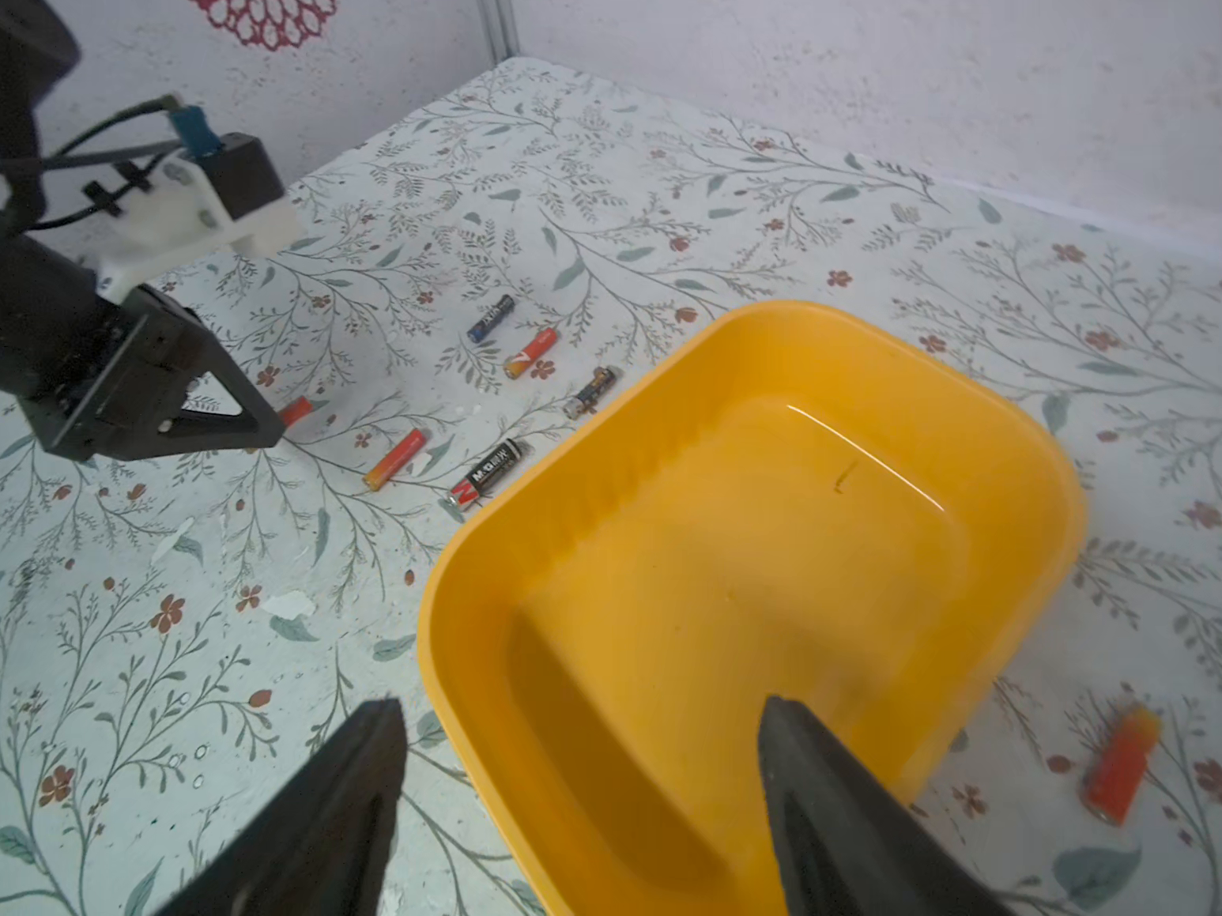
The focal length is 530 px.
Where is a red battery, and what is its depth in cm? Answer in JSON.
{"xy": [520, 360], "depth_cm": 36.0}
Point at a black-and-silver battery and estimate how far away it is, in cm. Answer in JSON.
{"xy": [605, 374], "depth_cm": 34.7}
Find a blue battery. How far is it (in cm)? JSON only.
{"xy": [499, 311], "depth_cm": 39.1}
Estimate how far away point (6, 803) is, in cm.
25.1
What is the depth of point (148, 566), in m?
0.32
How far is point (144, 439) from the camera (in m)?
0.22
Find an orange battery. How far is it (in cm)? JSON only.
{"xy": [399, 456], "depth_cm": 32.8}
